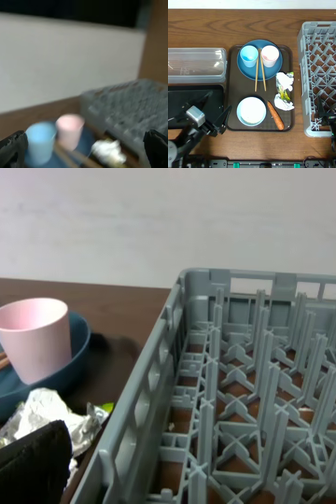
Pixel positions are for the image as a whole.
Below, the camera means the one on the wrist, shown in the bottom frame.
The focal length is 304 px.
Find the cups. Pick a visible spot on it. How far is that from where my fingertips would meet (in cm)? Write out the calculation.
Where the fingertips would meet: at (210, 446), depth ≈ 9.5 cm
Cups: at (31, 336), depth ≈ 29.7 cm
Ahead = object depth − fingertip depth = 29.7 − 9.5 = 20.2 cm
Right of the fingertips ≈ -17.7 cm
Down from the fingertips ≈ -3.3 cm
Distance = √(ahead² + right² + down²) = √(20.2² + (-17.7)² + (-3.3)²) = 27.1 cm
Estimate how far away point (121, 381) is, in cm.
36.6
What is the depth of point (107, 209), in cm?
54.1
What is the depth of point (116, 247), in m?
0.575
